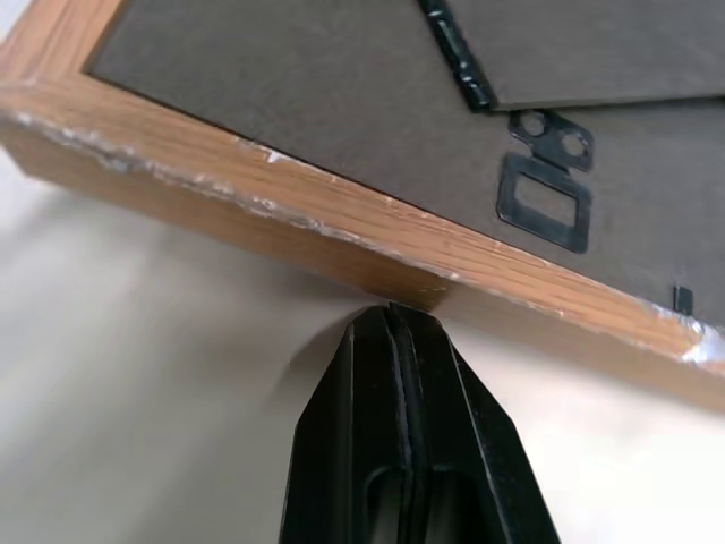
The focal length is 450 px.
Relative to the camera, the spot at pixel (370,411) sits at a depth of 6.2 centimeters.
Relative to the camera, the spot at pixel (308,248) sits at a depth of 7.2 centimeters.
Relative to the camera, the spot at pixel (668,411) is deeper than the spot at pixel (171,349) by 3.4 centimeters.
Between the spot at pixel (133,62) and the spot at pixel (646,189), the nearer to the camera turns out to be the spot at pixel (133,62).
